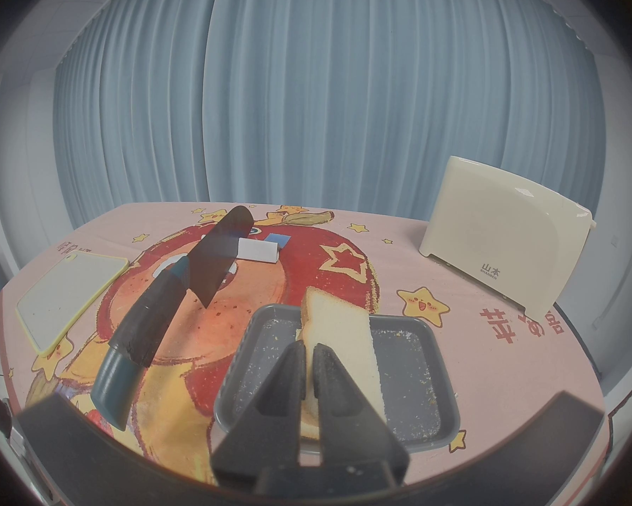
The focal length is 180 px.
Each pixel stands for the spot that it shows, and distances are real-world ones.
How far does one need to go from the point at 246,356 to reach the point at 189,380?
0.160ft

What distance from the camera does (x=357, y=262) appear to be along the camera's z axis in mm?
248

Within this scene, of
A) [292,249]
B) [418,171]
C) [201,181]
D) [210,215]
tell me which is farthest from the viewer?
[201,181]

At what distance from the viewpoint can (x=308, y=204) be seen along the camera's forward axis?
36.98 inches

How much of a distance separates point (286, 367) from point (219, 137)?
3.533 feet

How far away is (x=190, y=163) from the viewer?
0.851m

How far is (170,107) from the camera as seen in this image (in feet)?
2.226

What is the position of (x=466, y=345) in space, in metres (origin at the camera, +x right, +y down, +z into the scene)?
(0.145, 0.089, 0.135)

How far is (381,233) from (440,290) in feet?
0.523

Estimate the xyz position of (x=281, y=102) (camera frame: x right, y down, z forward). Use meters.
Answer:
(-0.153, -0.685, 0.681)

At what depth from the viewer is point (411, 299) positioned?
0.623ft

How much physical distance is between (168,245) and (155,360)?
0.710ft

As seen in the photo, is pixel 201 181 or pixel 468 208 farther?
pixel 201 181

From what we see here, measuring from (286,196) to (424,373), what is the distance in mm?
936

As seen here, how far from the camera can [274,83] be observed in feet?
2.144

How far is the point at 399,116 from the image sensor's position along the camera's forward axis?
671mm

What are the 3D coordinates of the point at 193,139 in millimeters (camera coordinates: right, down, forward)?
(-660, -614, 774)

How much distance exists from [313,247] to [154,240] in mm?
292

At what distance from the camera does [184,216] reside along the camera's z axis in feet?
1.202

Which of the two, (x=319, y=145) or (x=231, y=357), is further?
(x=319, y=145)

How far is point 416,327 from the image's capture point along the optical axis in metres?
0.148

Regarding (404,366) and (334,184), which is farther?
(334,184)

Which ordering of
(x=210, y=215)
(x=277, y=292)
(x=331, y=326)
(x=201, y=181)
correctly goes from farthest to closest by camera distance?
1. (x=201, y=181)
2. (x=210, y=215)
3. (x=277, y=292)
4. (x=331, y=326)
